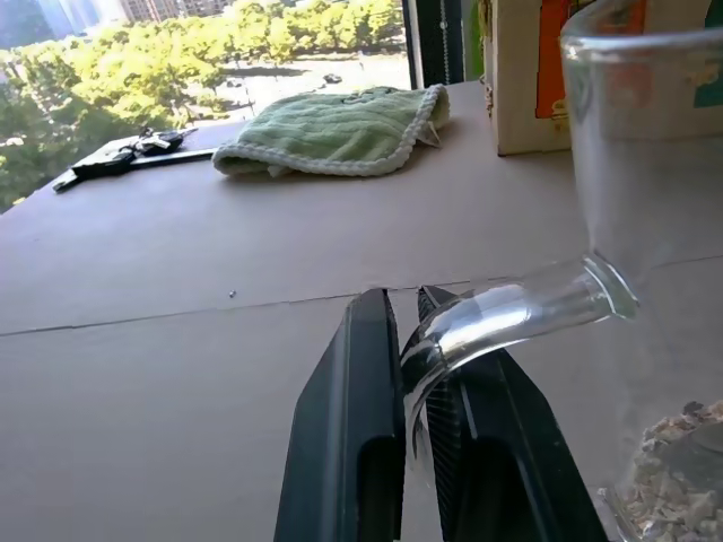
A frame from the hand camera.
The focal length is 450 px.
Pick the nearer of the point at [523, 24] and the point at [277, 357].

The point at [277, 357]

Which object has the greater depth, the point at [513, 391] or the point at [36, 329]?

The point at [36, 329]

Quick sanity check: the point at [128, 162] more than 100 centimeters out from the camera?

Nope

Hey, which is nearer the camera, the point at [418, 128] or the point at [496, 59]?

The point at [496, 59]

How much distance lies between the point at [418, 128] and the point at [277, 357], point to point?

24.0 centimeters

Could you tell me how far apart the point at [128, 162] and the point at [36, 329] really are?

31.0 centimeters

